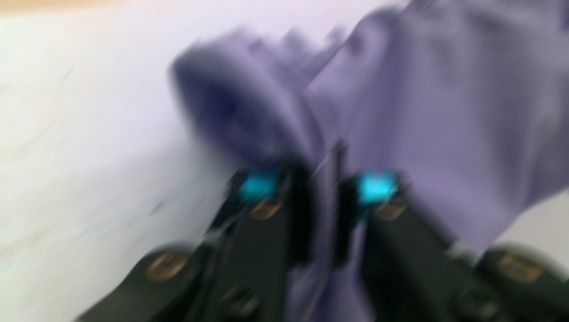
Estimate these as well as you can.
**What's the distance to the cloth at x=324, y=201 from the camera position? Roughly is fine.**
8 centimetres

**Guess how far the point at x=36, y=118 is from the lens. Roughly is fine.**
15 centimetres

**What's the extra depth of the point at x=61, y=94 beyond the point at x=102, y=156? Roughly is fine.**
2 centimetres

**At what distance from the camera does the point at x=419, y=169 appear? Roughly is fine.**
15 centimetres

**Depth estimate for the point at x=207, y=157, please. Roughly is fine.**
15 centimetres

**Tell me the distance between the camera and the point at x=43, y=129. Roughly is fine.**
15 centimetres

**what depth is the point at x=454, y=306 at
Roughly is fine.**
5 centimetres

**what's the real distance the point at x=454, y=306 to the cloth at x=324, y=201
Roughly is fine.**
4 centimetres

